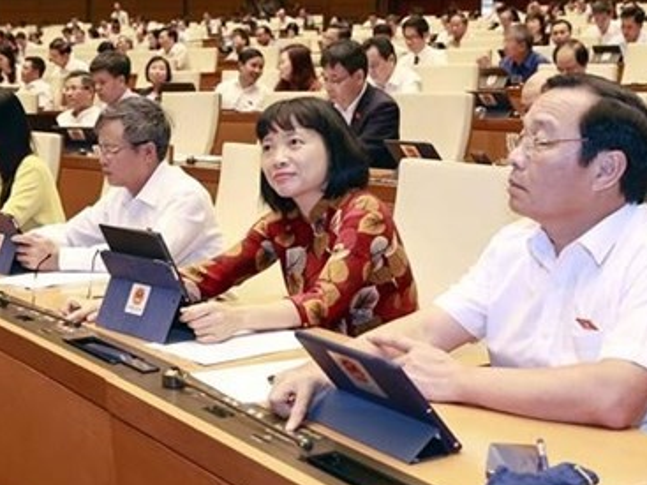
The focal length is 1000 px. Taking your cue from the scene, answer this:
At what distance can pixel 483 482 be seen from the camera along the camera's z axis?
3.69 ft

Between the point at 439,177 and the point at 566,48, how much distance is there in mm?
3217

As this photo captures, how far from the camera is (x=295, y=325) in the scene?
5.99ft

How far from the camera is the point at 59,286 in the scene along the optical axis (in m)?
2.21

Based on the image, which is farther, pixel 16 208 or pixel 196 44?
pixel 196 44

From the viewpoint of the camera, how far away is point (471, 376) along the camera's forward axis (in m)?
1.38

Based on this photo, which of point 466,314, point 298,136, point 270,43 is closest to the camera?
point 466,314

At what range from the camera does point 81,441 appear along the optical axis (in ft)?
5.26

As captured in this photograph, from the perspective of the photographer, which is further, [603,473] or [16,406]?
[16,406]

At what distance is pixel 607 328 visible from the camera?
57.8 inches

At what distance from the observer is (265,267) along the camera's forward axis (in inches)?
85.3

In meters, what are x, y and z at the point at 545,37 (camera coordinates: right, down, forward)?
(2.03, -1.88, 9.34)

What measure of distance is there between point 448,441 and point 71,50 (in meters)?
9.23

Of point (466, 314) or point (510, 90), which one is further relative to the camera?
point (510, 90)

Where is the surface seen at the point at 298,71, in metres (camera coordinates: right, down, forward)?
(-0.14, -0.93, 5.46)

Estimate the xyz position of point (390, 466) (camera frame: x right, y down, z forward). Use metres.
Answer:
(0.08, 0.26, 1.16)

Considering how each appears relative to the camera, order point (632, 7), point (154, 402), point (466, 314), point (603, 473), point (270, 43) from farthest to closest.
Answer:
1. point (270, 43)
2. point (632, 7)
3. point (466, 314)
4. point (154, 402)
5. point (603, 473)

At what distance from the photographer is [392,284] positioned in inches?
77.3

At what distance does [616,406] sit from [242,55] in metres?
5.52

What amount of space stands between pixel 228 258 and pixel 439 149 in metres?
2.19

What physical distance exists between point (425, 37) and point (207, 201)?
18.9ft

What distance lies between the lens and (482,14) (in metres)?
15.2

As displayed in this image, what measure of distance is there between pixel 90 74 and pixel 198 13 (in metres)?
13.6
